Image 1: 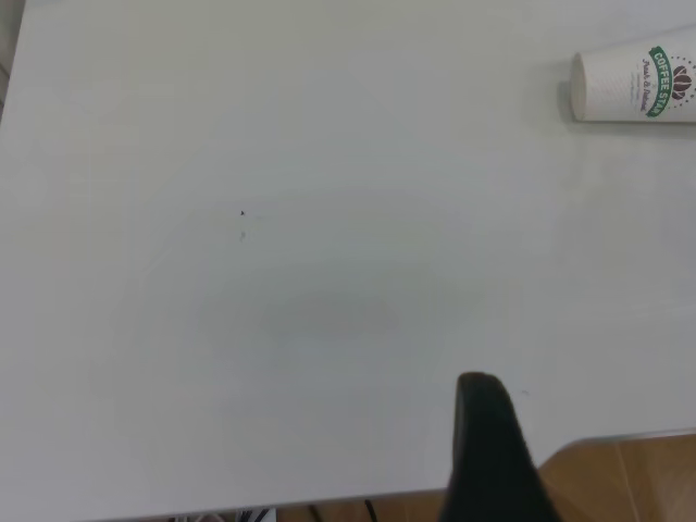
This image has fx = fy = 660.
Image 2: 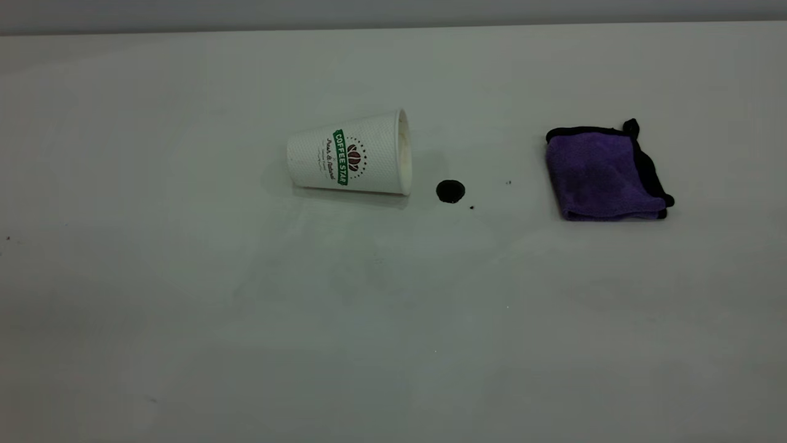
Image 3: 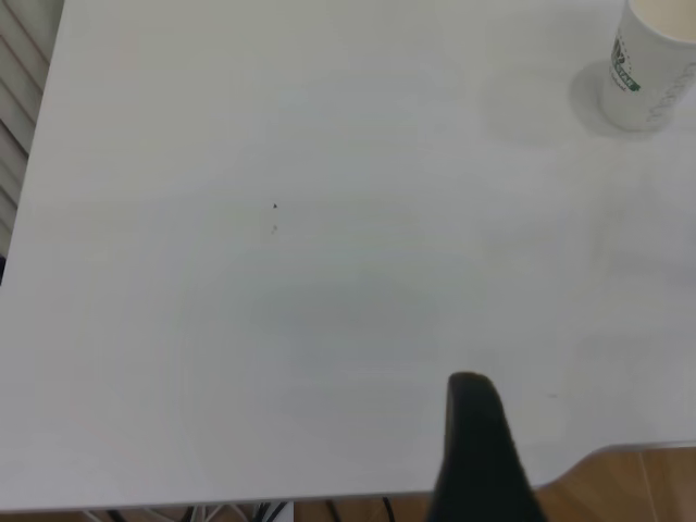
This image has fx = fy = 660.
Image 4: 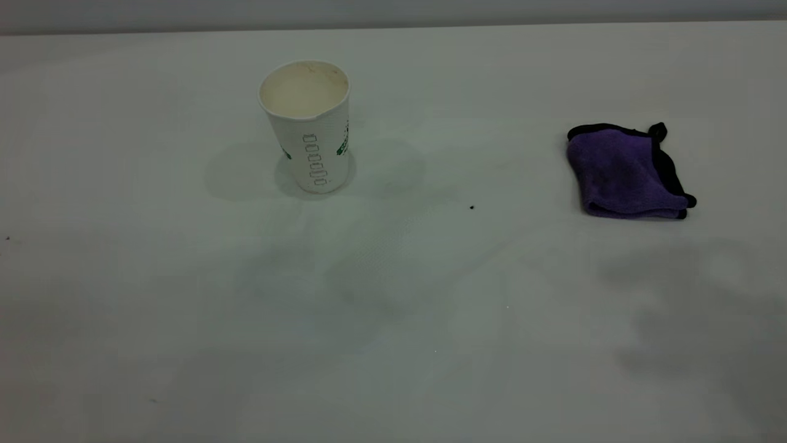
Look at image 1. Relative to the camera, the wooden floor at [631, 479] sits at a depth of 1213 mm.
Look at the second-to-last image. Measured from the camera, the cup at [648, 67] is 495 mm away.
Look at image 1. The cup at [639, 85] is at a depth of 532 mm.
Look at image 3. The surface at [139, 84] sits 612 mm from the camera.
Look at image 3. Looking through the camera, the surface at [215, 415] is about 476 mm away.
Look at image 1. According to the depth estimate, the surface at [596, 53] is 546 mm from the camera.
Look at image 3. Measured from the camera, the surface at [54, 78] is 617 mm away.
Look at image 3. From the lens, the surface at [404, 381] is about 484 mm away.
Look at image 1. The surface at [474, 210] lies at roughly 549 mm from the camera.
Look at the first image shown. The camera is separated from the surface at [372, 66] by 619 mm.
